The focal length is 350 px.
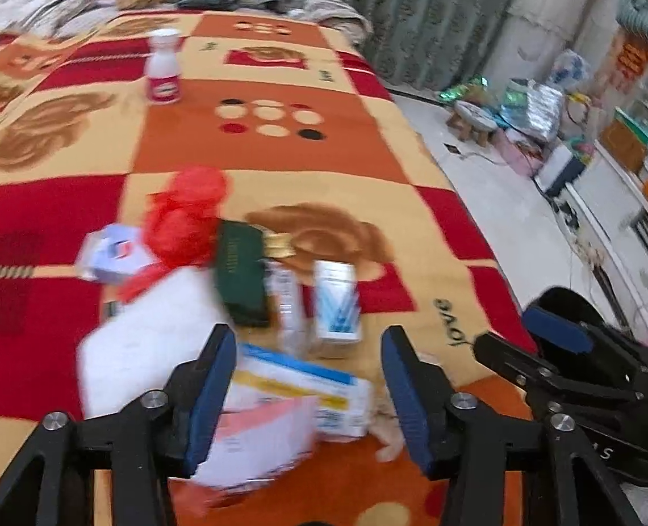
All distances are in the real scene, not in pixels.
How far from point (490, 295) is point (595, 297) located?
4.575ft

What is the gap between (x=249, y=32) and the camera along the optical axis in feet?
2.30

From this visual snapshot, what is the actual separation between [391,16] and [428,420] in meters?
2.25

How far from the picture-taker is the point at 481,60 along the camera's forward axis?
1993 millimetres

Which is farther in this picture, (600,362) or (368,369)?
(368,369)

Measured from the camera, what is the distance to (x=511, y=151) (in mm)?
1715

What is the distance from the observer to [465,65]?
203.4cm

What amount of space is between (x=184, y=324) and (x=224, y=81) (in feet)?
1.58

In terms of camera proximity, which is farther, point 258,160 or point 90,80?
point 90,80

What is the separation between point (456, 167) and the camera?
1534 mm

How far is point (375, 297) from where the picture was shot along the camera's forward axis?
0.994 ft

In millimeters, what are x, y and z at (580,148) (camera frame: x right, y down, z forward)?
(1462, -626, 1509)

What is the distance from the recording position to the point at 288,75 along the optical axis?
559mm

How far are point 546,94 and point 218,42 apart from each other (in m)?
1.89

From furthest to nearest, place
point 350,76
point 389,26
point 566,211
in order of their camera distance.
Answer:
1. point 389,26
2. point 566,211
3. point 350,76

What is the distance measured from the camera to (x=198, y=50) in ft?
1.87

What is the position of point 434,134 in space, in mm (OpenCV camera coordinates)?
(588, -672, 1701)

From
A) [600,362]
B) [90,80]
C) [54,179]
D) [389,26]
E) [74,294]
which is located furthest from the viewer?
[389,26]

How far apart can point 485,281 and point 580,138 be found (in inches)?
75.69

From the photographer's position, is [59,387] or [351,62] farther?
[351,62]

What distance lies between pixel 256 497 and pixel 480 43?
8.631 ft

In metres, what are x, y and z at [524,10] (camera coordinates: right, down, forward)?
(1.296, -1.566, 1.502)

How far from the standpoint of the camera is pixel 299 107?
48.5 cm
